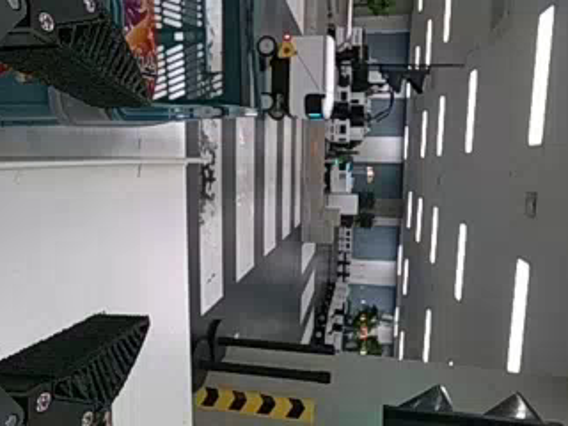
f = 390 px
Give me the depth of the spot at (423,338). About 8.76 meters
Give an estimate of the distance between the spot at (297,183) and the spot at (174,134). About 5.48 meters
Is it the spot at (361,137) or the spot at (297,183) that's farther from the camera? The spot at (361,137)
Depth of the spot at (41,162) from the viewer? About 0.33 meters
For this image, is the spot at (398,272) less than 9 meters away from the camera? No
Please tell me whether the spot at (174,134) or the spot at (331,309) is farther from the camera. The spot at (331,309)
